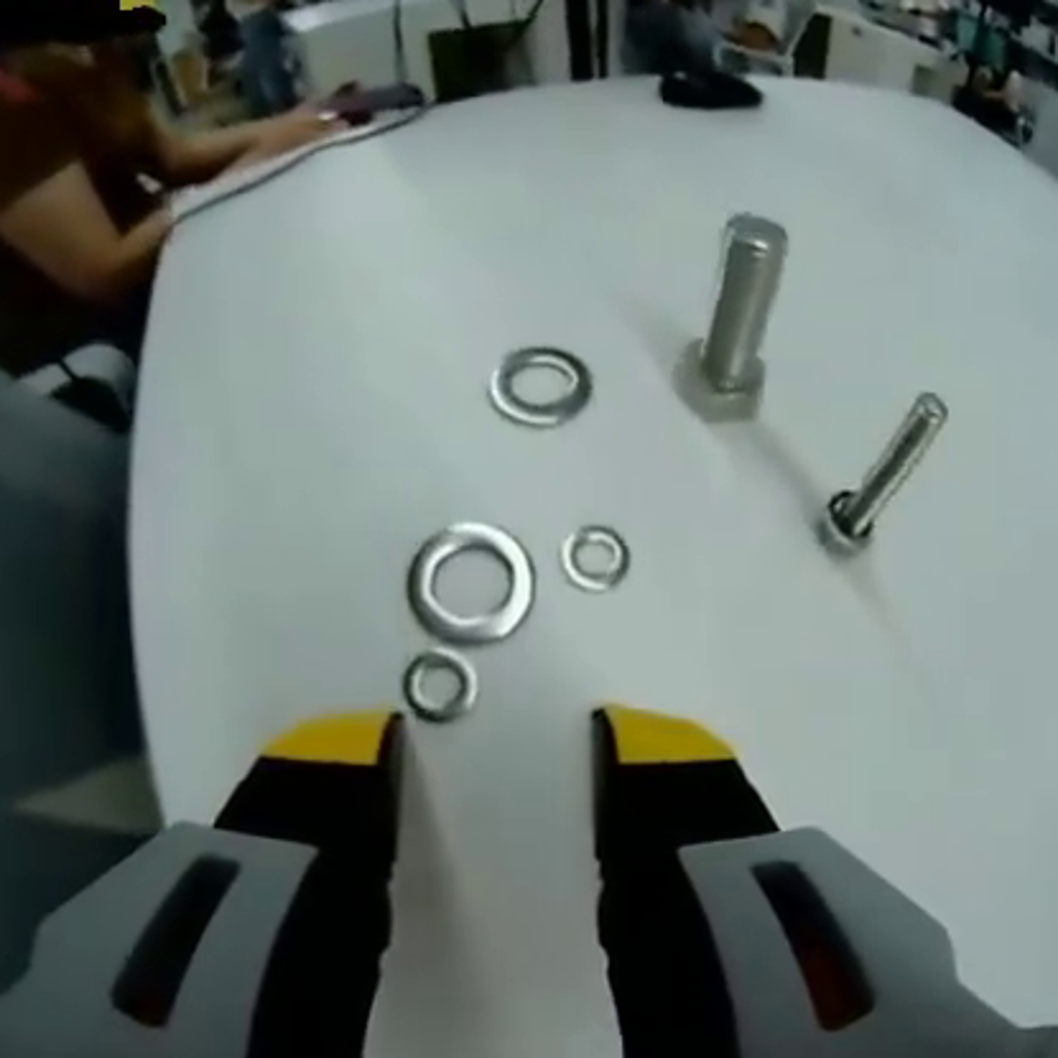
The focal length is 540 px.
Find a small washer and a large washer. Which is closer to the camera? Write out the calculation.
Small washer: at (597, 557), depth ≈ 14.9 cm
Large washer: at (539, 386), depth ≈ 18.9 cm
Comparison: 14.9 < 18.9
Closer: small washer
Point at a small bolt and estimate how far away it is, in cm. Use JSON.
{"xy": [883, 472], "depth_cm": 11.3}
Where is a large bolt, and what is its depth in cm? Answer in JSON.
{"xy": [740, 312], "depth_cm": 14.1}
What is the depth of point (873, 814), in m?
0.092
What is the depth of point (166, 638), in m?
0.148
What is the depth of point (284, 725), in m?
0.130
